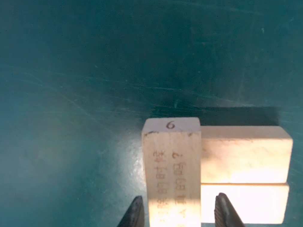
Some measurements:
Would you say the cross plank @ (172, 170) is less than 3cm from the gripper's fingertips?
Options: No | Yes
Yes
